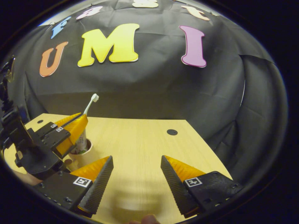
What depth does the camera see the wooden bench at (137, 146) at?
13.9 inches

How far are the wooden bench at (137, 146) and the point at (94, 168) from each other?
10.7 inches

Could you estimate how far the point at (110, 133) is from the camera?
16.4 inches

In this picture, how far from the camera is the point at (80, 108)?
20.0 inches

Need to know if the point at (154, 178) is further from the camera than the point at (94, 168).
yes

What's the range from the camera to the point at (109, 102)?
20.2 inches

